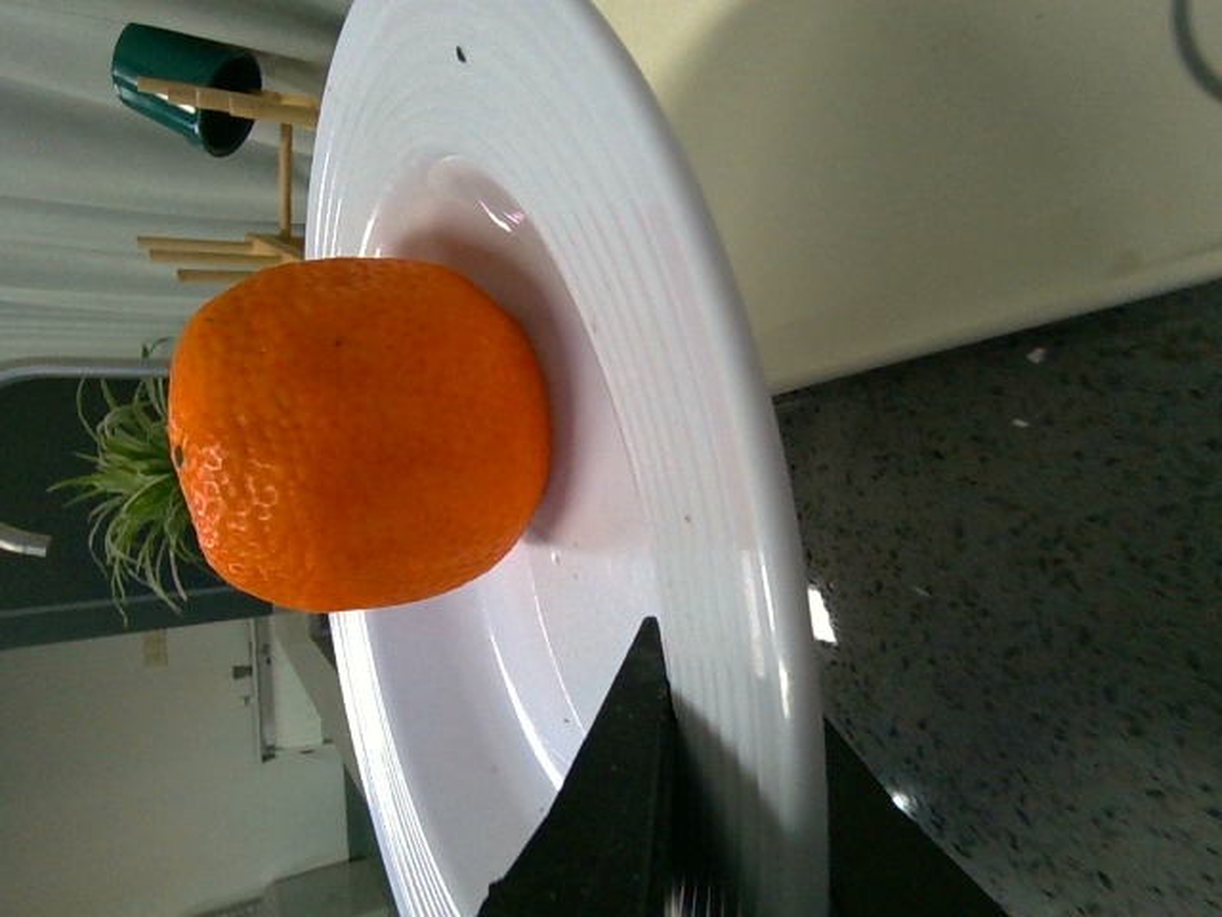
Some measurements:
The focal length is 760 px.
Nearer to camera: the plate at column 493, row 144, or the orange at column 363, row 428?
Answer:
plate
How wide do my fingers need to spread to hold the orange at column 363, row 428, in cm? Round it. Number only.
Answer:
7
